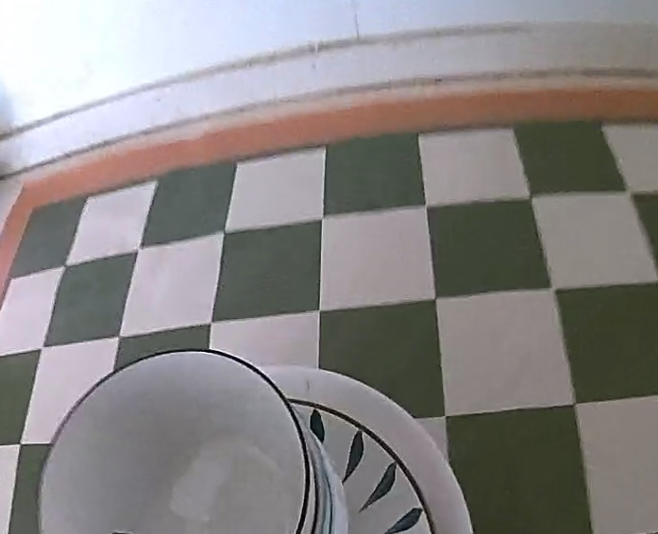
measured depth of the surface at column 267, row 19: 0.46 m
the surface at column 507, row 309 camera range: 0.33 m
the surface at column 564, row 42 camera distance: 0.44 m
the surface at column 320, row 8 depth beyond the surface at column 509, row 529: 0.19 m
